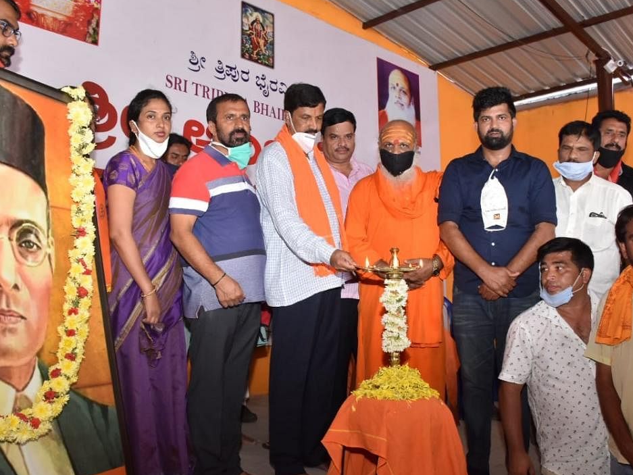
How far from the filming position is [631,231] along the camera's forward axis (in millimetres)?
2483

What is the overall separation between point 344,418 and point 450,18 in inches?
232

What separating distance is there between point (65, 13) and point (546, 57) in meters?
5.98

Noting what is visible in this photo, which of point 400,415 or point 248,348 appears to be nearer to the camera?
point 400,415

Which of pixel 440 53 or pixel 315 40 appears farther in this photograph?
pixel 440 53

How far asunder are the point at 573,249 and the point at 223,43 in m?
3.50

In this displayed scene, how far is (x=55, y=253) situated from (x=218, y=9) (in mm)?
3731

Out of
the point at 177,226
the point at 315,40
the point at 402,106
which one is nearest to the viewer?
the point at 177,226

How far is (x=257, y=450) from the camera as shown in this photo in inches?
145

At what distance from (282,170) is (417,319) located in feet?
3.44

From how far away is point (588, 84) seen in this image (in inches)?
330

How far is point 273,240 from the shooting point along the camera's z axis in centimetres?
315

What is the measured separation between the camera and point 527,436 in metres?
3.41

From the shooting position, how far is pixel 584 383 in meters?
2.67

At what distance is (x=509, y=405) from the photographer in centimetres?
274

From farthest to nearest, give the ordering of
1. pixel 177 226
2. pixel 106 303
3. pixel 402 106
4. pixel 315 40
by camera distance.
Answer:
pixel 402 106 → pixel 315 40 → pixel 177 226 → pixel 106 303

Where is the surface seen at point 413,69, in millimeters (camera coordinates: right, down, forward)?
(1199, -2082, 7729)

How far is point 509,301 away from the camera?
3.11m

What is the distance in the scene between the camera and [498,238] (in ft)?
10.3

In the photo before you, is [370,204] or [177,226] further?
[370,204]

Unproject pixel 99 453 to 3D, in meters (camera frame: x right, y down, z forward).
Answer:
(-0.69, 0.69, 1.92)

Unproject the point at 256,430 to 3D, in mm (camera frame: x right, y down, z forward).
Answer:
(-416, 1331, 4207)

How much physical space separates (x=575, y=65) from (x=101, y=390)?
7712 millimetres
